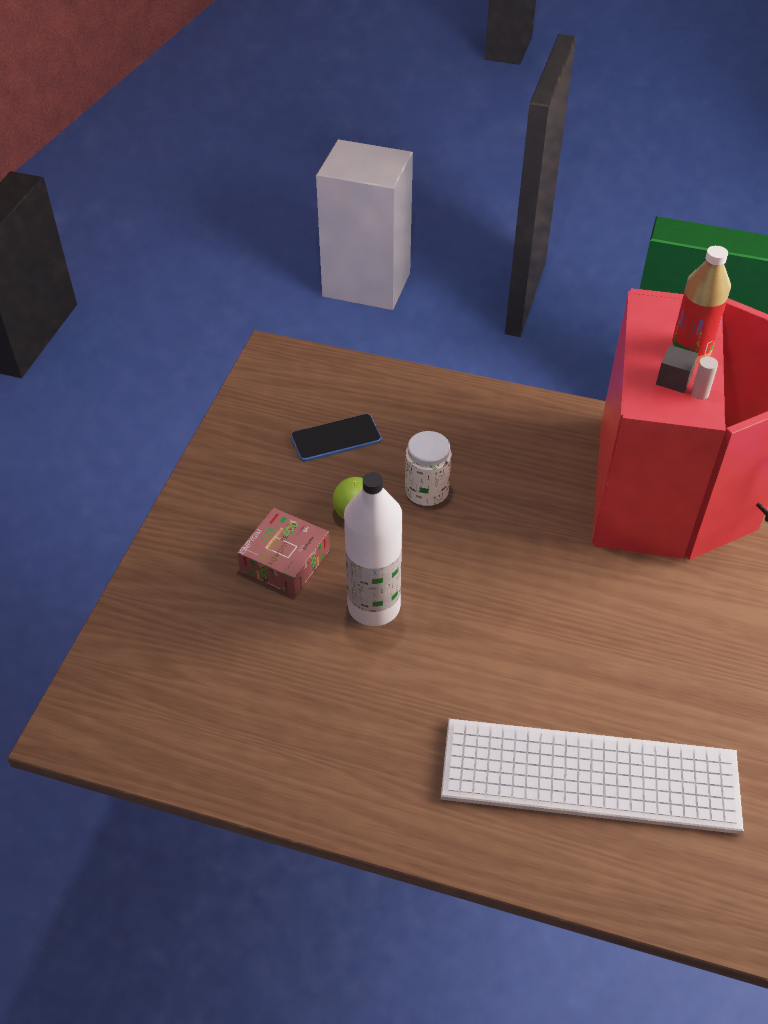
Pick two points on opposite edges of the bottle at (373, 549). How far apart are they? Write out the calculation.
Physical span ≈ 8.6 cm
Endpoints: (345, 549), (401, 549)
Span in the image = 401 − 345 = 56 px
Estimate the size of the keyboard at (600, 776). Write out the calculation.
Physical span ≈ 43.2 cm
Endpoints: (445, 759), (739, 792)
Span in the image = √((739 − 445)² + (792 − 759)²) = 296 px
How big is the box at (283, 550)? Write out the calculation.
Physical span ≈ 12.4 cm
Endpoints: (251, 536), (317, 566)
Span in the image = √((317 − 251)² + (566 − 536)²) = 72 px
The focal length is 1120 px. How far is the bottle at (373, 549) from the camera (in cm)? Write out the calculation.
Distance from the camera = focal length × physical span / span in the image = 1120 × 8.6 / 56 = 172.0 cm
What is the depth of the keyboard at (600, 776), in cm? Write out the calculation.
Distance from the camera = focal length × physical span / span in the image = 1120 × 43.2 / 296 = 163.5 cm
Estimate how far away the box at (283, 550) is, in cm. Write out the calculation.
Distance from the camera = focal length × physical span / span in the image = 1120 × 12.4 / 72 = 192.9 cm
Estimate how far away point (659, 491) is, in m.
1.820
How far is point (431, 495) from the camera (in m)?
1.985
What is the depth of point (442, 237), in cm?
402.0
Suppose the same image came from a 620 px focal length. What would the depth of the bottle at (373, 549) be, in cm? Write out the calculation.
Distance from the camera = focal length × physical span / span in the image = 620 × 8.6 / 56 = 95.2 cm
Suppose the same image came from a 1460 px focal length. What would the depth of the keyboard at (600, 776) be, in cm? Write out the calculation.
Distance from the camera = focal length × physical span / span in the image = 1460 × 43.2 / 296 = 213.1 cm
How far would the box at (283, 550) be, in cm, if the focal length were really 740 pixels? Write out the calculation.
Distance from the camera = focal length × physical span / span in the image = 740 × 12.4 / 72 = 127.4 cm
